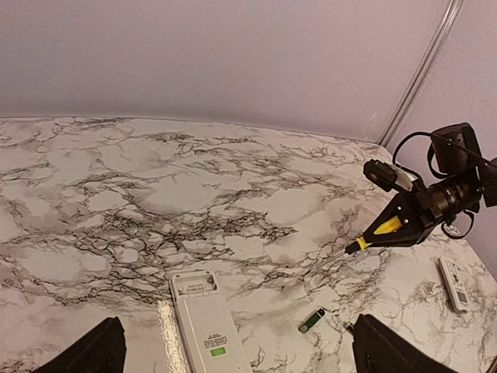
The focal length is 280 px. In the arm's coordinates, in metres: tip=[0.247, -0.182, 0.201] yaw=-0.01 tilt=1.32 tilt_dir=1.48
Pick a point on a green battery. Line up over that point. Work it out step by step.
Green battery: at (320, 312)
Spot straight below the gripper: below the picture
Error right in the picture ≈ 0.166 m
Error up in the picture ≈ 0.115 m
Picture right, in the arm's axes = (cos(yaw), sin(yaw)) = (cos(-0.01), sin(-0.01)) = (1.000, -0.010)
Picture up, in the arm's axes = (-sin(yaw), cos(yaw)) = (0.010, 1.000)
Move = error right × picture right + error up × picture up = 0.166 × (1.000, -0.010) + 0.115 × (0.010, 1.000) = (0.167, 0.113) m
Target = tip + move = (0.247, -0.182) + (0.167, 0.113) = (0.414, -0.069) m
Length of the move = √(0.167² + 0.113²) = 0.202 m
Lined up before the move (within 0.02 m)? 0.202 ≥ 0.02, so no
